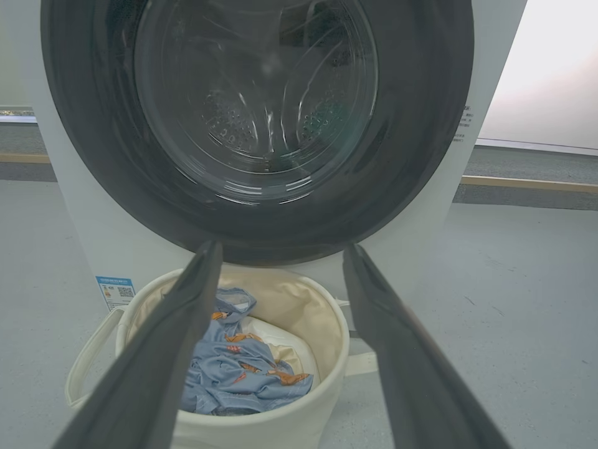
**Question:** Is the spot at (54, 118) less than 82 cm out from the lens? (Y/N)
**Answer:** Y

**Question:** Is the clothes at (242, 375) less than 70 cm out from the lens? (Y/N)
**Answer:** Y

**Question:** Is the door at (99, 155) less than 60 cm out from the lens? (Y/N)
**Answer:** Y

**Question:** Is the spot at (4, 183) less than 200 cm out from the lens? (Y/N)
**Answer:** Y

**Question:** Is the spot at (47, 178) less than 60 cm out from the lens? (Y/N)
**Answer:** N

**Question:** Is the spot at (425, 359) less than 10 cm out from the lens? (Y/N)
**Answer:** Y

